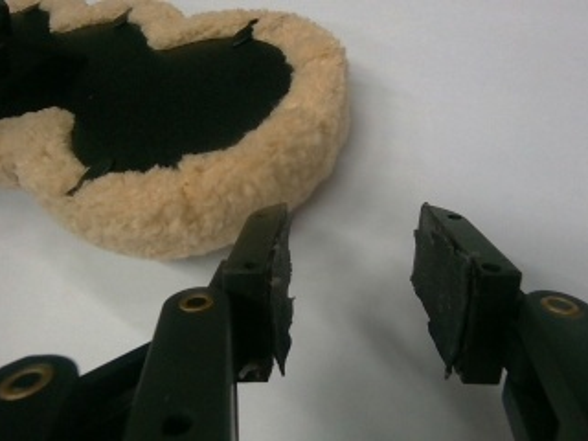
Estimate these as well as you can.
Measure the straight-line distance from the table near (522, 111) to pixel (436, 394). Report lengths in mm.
114
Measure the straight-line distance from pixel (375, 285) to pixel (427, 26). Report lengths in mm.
137
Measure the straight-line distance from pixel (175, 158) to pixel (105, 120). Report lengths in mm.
45
